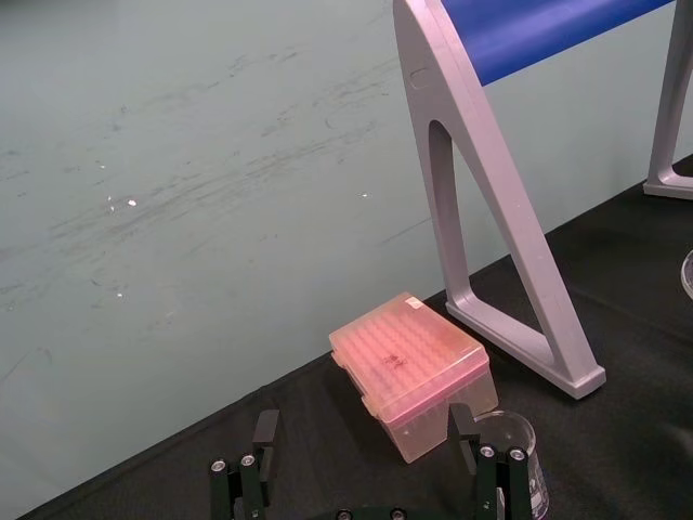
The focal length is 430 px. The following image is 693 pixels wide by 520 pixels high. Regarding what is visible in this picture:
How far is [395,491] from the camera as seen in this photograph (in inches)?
10.82

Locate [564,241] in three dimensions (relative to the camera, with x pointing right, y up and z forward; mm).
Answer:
(216, 19, 430)

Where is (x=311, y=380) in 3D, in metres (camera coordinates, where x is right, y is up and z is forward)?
(-0.038, -0.119, 0.425)

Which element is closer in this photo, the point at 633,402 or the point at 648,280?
the point at 633,402

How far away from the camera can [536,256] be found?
26.2 centimetres

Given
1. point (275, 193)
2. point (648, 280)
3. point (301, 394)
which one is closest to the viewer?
point (648, 280)

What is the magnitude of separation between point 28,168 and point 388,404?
580mm

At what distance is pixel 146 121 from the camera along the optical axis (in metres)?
0.589

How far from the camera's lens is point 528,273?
10.38 inches

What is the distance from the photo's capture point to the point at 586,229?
0.432 m

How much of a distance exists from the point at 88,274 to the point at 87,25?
1.096 feet

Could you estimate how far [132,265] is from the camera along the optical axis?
638mm

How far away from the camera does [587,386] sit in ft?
0.873

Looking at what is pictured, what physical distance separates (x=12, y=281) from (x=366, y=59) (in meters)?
0.606

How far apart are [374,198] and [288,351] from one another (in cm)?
30.6

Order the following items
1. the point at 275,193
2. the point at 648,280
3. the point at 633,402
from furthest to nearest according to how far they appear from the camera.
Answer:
the point at 275,193 → the point at 648,280 → the point at 633,402

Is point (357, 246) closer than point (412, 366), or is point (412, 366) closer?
point (412, 366)

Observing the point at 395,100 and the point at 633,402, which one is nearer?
the point at 633,402

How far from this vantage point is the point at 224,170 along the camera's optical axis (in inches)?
25.08

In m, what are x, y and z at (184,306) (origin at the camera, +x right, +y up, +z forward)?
(-0.263, -0.073, 0.681)

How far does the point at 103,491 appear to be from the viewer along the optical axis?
0.390 meters

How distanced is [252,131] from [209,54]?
115 millimetres

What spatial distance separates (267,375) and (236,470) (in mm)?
634
